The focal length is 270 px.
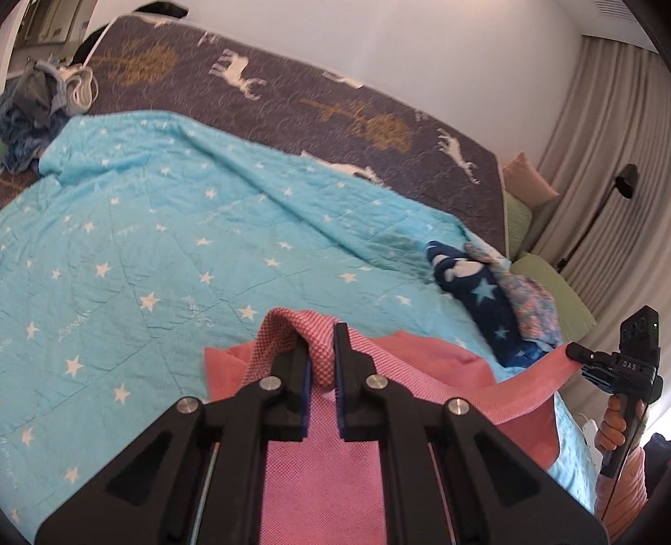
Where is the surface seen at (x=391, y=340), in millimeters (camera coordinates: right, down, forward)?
(71, 86, 325)

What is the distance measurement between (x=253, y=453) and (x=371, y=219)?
0.676m

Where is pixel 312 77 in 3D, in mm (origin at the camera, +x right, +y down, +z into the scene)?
(-76, -738, 813)

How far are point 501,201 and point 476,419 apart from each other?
1312 mm

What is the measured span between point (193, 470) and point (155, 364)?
21.4 centimetres

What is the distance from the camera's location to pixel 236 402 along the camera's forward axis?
0.215 ft

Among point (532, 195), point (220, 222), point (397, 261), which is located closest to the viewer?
point (220, 222)

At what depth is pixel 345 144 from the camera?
2.646 feet

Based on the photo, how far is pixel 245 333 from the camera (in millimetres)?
261

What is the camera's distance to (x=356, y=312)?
1.163 ft

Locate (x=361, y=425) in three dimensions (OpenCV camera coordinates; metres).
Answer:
(0.007, 0.041, 0.064)

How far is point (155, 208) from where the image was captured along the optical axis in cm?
41.9

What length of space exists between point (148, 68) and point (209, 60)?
23.3cm

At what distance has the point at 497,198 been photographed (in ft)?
3.454

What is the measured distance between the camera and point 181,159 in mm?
536

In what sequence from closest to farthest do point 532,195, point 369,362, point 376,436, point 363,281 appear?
point 376,436 → point 369,362 → point 363,281 → point 532,195

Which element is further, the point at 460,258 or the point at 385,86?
the point at 385,86

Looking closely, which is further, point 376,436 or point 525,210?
point 525,210

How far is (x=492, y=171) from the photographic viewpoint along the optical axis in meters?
1.074

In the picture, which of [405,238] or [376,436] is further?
[405,238]

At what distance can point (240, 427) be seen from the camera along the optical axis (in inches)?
2.20

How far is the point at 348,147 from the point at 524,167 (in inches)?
36.55

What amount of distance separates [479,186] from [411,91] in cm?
52.9
